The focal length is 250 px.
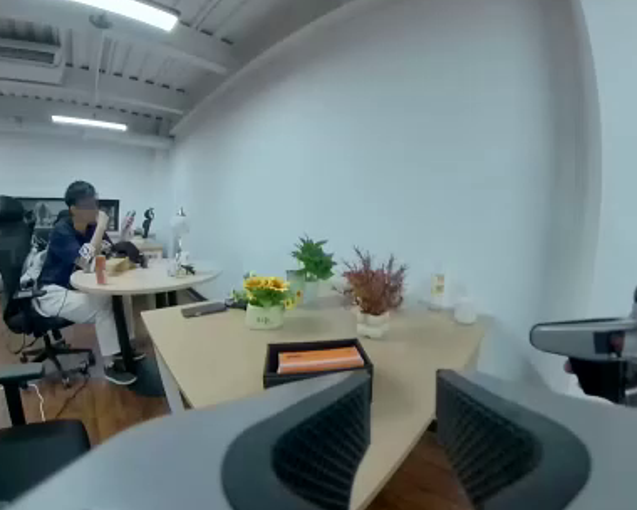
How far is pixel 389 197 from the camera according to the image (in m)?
1.239

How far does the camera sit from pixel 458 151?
965mm

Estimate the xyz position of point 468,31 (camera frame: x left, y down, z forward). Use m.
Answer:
(-0.655, -1.160, 0.866)

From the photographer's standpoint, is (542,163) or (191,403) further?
(542,163)

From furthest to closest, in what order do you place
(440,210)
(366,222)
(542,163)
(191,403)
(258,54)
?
(258,54), (366,222), (440,210), (542,163), (191,403)

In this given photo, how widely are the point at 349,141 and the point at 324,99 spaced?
43.3cm

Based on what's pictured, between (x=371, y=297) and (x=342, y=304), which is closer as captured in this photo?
(x=371, y=297)

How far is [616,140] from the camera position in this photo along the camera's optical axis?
0.430m

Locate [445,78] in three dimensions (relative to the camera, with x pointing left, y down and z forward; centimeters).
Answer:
(-56.1, -89.2, 98.3)

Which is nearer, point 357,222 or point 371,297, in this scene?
point 371,297

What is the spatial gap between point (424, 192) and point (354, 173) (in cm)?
46.2

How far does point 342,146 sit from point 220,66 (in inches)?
87.43

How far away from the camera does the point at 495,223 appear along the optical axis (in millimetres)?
865

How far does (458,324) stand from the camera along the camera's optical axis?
831 millimetres

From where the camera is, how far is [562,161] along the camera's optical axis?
0.649m

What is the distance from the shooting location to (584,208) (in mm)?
600

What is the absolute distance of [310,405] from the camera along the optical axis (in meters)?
0.084

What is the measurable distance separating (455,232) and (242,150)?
212.3 centimetres

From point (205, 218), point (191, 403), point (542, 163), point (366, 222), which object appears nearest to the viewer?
point (191, 403)

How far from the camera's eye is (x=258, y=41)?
2.201 meters

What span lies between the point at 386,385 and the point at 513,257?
29.70 inches

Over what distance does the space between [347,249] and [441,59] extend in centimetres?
115.6

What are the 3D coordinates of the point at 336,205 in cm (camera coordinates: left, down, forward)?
(-9.9, -29.7, 152.1)
